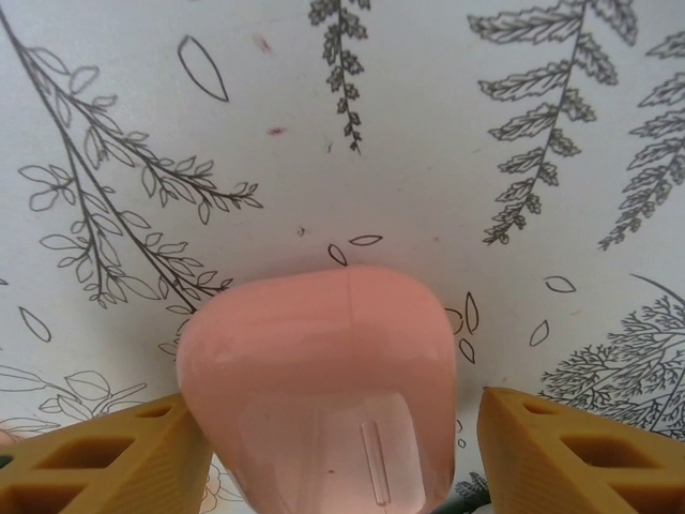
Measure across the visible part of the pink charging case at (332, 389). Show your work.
True size ≈ 4.7 cm
Edges: (181, 389), (455, 389)
Size in the image = 455 − 181 = 274 px
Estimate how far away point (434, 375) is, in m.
0.07
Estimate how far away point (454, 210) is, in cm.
6.7
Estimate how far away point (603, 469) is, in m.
0.06
